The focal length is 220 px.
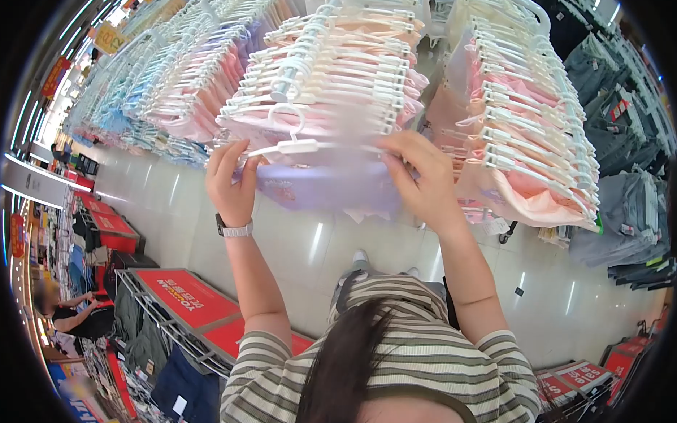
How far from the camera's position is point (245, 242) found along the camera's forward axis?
0.319 metres

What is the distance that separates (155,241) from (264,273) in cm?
267.5

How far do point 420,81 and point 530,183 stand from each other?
238 millimetres

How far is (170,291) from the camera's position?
108.0cm

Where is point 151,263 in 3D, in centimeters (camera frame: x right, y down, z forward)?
(-226.9, 64.1, 192.2)

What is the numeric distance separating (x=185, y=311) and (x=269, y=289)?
1.070 meters

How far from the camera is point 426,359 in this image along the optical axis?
19.9 centimetres

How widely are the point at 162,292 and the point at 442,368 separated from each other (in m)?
1.553

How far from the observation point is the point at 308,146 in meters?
0.240

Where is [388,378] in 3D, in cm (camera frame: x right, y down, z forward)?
(4.9, 17.2, 17.5)

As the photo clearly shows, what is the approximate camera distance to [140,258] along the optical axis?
6.048 feet

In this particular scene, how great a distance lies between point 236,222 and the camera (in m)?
0.290

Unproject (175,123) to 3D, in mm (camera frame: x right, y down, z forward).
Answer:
(-382, -200, 383)

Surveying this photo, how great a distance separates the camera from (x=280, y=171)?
304 millimetres

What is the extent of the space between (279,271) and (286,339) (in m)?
1.333

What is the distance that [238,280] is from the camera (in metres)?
0.332

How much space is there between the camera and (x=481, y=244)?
4.155 feet

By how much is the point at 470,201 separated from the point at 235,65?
0.712 metres
